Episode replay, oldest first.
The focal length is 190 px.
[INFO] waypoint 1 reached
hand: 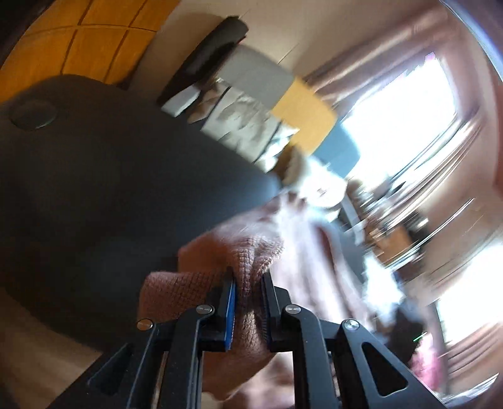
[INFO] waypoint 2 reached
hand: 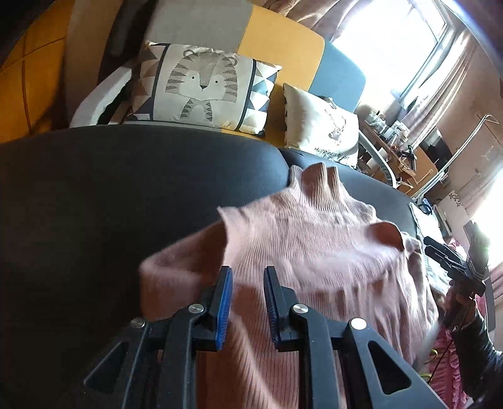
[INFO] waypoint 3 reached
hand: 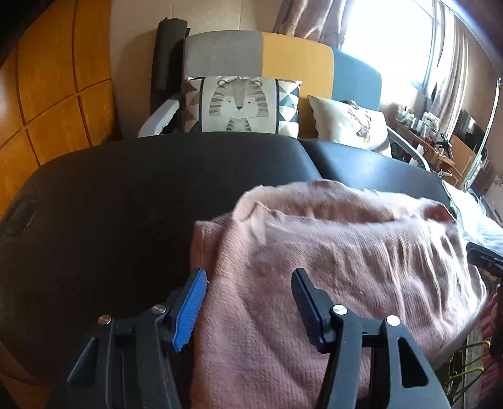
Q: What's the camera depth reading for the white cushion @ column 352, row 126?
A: 74.1cm
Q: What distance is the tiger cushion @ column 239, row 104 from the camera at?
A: 69.8cm
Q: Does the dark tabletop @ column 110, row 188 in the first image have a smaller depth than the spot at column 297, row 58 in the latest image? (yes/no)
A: Yes
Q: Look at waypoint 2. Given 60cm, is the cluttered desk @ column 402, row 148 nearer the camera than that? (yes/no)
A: No
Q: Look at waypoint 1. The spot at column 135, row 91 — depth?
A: 95.0cm
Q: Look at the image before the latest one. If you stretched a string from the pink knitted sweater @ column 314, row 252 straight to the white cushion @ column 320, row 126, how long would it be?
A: 70.1cm
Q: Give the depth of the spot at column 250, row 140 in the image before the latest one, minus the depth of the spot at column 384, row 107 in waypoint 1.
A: -78.5cm
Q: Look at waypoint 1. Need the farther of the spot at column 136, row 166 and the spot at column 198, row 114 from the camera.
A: The spot at column 198, row 114
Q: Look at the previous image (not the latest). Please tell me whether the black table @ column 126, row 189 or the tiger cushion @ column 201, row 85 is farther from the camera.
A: The tiger cushion
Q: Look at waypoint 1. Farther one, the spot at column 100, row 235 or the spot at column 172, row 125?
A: The spot at column 172, row 125
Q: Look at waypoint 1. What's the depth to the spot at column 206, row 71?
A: 78.1cm
